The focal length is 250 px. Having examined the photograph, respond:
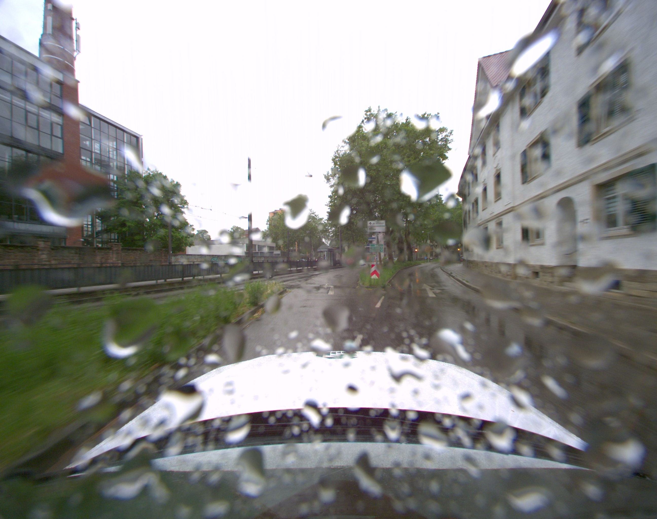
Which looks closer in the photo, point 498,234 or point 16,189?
point 498,234

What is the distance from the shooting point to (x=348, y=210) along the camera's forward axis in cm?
2208

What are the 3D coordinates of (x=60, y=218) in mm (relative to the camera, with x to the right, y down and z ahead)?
(-24701, -3501, 22247)

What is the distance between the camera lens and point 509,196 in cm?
1355

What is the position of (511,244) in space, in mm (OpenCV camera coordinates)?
(9850, -746, 13603)

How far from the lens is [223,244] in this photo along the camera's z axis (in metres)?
42.7

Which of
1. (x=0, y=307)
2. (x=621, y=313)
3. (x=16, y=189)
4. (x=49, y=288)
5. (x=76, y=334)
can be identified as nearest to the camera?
(x=76, y=334)

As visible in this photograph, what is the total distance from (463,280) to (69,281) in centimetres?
1767

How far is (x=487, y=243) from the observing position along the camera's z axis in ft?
61.2

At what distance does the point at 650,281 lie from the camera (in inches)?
230

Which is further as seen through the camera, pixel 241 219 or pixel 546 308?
pixel 241 219

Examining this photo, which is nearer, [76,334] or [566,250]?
[76,334]

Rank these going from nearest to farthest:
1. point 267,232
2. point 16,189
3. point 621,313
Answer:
point 621,313
point 16,189
point 267,232

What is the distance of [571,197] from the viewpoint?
867 centimetres

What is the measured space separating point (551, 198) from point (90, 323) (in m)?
14.3

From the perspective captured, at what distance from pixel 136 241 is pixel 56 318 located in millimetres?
34559

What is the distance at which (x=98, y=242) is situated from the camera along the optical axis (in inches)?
1174

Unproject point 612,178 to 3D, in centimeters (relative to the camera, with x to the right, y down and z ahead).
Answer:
(789, -221, 694)

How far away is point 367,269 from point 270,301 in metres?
7.19

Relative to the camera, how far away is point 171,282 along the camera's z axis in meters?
12.2

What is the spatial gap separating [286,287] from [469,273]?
46.6 ft

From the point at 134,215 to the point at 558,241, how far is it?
34.7m

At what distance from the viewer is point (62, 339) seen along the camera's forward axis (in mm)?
3480
